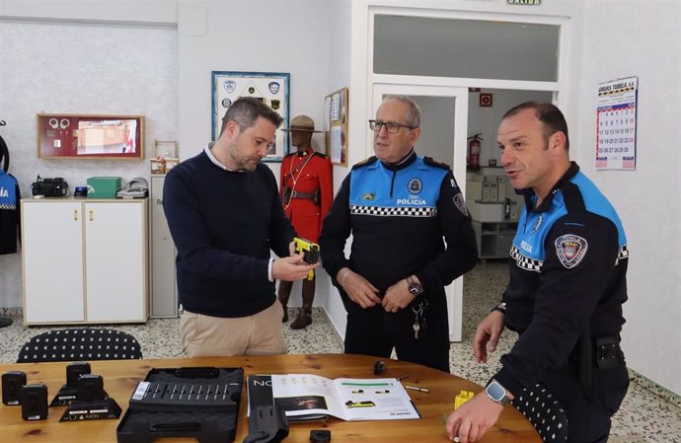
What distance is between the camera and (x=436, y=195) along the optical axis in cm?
246

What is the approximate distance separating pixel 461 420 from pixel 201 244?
112 cm

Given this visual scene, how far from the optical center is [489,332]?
1967 mm

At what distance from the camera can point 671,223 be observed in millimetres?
3566

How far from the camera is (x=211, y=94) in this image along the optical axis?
5391 millimetres

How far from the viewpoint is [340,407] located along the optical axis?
1641 mm

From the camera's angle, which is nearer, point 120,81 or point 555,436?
point 555,436

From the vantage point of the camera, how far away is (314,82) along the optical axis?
559 centimetres

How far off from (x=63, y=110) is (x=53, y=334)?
12.3ft

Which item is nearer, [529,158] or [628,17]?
[529,158]

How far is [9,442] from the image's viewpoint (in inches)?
56.4

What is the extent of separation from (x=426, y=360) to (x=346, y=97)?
2482 millimetres

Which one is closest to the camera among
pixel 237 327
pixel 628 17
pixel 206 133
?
pixel 237 327

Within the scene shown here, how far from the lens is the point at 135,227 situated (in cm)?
506

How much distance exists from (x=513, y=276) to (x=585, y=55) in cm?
324

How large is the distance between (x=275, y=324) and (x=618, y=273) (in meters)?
1.29

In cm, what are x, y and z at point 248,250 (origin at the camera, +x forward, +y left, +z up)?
(234, 36, -11)

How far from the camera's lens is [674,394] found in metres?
3.53

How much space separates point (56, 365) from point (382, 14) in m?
3.32

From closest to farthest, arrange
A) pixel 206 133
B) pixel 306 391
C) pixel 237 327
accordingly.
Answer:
pixel 306 391, pixel 237 327, pixel 206 133

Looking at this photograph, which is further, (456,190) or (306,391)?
(456,190)

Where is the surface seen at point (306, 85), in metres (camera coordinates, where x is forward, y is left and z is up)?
(5.58, 0.31, 1.25)

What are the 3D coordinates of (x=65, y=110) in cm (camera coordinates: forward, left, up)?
(545, 247, 100)
